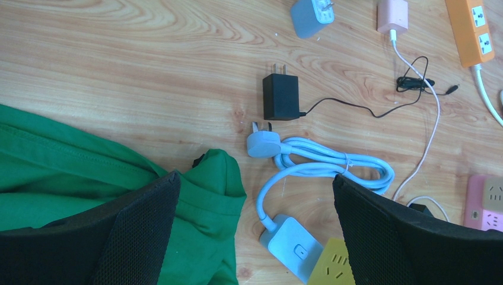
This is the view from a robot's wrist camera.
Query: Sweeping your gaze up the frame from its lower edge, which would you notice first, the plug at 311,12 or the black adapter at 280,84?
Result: The black adapter
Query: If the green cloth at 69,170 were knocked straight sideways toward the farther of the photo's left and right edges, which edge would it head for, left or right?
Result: Right
